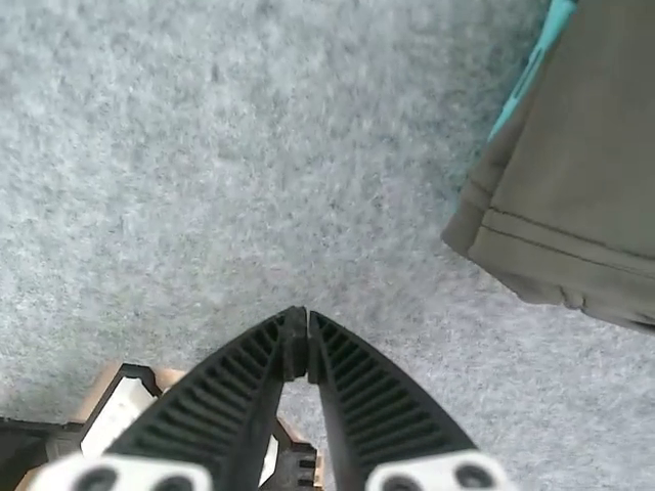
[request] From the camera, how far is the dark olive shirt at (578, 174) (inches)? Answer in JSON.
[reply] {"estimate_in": 6.1}
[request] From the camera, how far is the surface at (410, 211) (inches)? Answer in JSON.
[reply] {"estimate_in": 8.2}
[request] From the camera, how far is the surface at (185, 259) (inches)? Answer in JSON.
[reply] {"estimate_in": 8.8}
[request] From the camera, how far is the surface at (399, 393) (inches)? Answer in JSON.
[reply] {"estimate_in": 3.9}
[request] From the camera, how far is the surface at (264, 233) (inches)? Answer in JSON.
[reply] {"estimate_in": 8.5}
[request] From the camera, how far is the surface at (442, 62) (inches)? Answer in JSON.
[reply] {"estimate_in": 7.1}
